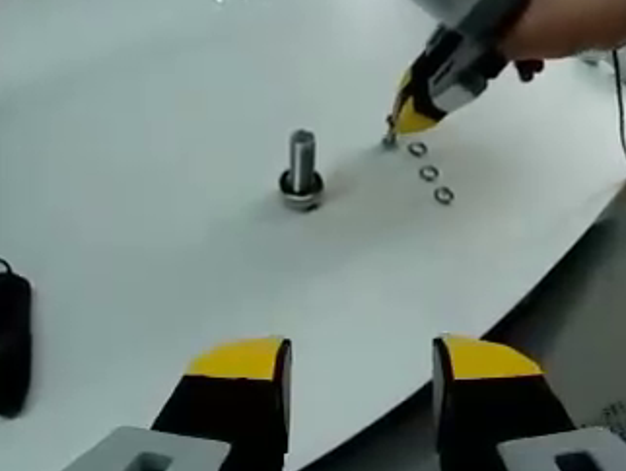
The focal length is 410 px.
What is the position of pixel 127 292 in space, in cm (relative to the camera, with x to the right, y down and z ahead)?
(-13.9, 4.7, 28.6)

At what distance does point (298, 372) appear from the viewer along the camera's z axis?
0.26m

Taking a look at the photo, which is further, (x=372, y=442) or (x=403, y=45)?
(x=403, y=45)

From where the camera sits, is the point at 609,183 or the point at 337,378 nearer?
the point at 337,378

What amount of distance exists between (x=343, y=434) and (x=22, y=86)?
54.4cm

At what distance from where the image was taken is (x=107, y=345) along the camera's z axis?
26.1 centimetres

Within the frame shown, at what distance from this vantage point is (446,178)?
1.194 feet

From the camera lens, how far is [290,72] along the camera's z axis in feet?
1.48

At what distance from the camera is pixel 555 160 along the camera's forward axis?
1.262 ft

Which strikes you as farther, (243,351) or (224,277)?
(224,277)

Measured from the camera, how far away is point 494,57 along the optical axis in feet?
0.79

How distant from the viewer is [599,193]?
1.174 feet

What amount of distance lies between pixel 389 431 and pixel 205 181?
0.25 meters

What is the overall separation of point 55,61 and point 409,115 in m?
0.49

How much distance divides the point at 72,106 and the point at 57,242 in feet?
0.63

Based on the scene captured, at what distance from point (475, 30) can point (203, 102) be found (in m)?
0.29

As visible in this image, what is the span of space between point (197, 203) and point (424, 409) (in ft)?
0.78

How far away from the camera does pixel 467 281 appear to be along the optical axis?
302 millimetres

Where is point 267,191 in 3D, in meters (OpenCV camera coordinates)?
(-0.039, -0.036, 0.347)

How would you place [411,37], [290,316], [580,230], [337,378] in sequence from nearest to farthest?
[337,378]
[290,316]
[580,230]
[411,37]

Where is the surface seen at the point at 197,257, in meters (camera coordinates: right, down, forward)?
(-0.088, 0.019, 0.307)

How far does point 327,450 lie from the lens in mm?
232

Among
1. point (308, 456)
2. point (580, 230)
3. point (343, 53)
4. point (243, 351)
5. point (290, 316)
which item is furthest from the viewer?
point (343, 53)
